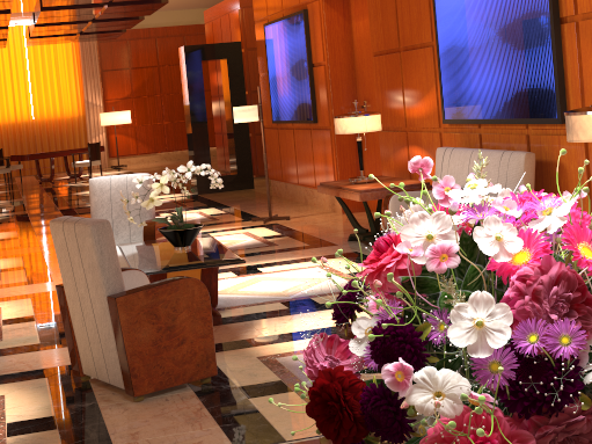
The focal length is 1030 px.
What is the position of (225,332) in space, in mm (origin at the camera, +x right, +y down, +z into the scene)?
(-469, 723, 6829)

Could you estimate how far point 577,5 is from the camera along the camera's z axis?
23.6 feet

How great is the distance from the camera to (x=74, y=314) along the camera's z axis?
5686 millimetres

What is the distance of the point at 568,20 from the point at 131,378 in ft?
13.5

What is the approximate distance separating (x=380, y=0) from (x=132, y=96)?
60.4 feet

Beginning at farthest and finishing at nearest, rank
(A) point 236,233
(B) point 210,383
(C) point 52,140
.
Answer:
1. (C) point 52,140
2. (A) point 236,233
3. (B) point 210,383

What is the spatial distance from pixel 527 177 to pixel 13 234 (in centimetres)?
809

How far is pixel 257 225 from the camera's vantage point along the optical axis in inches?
486

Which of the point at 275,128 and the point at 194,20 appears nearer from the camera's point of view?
the point at 275,128

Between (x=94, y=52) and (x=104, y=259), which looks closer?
(x=104, y=259)

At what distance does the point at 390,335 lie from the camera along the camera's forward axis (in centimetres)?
138

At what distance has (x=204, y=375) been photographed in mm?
5564

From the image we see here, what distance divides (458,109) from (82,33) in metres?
15.1

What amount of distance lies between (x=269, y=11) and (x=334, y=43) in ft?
7.94

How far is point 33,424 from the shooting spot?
5127mm

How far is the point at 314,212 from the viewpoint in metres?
13.1

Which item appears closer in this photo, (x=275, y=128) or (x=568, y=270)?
(x=568, y=270)

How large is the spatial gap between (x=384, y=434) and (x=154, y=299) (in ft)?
13.2

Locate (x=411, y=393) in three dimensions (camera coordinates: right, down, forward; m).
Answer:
(0.15, 0.22, 1.33)

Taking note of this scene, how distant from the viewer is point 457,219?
5.50 ft

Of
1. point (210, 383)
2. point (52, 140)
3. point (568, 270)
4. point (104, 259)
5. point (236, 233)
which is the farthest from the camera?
point (52, 140)

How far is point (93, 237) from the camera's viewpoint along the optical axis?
524cm

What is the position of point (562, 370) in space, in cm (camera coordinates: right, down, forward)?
(34, 19, 134)
